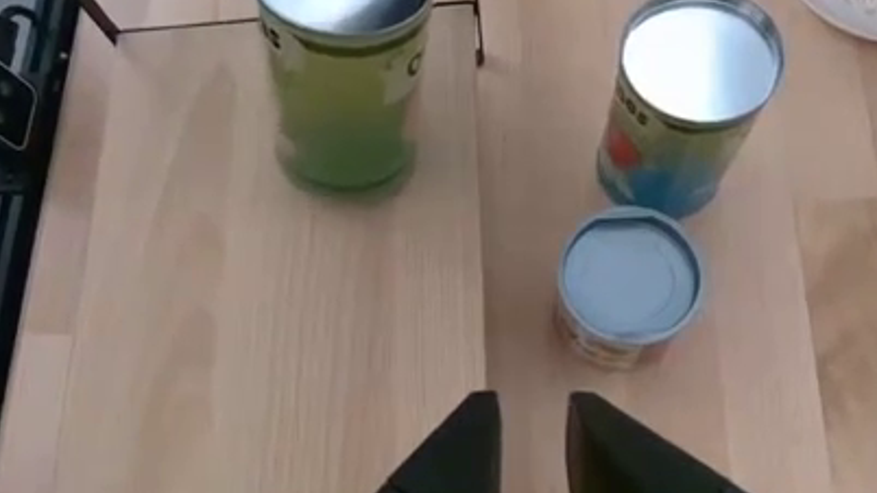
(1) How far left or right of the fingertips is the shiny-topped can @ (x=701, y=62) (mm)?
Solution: right by 86
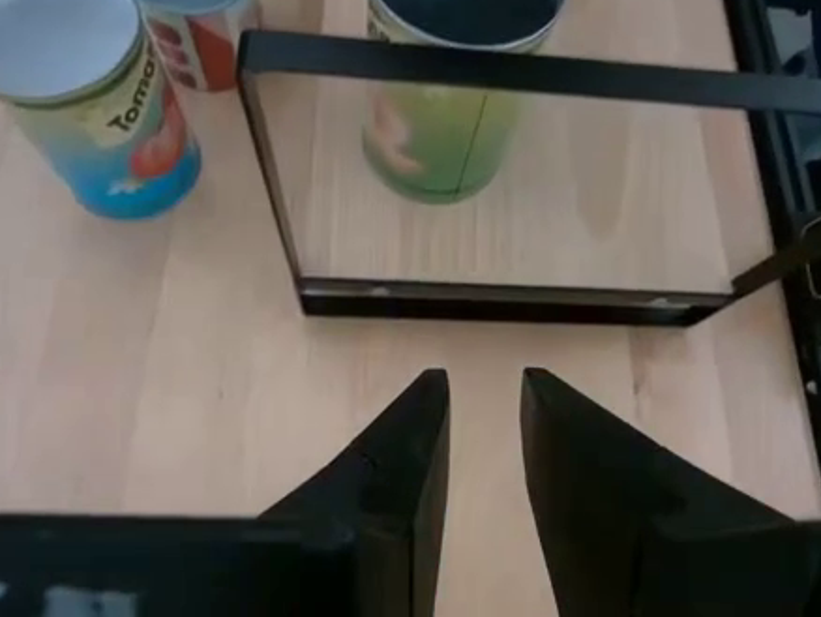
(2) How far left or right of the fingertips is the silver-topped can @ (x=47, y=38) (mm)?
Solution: left by 155
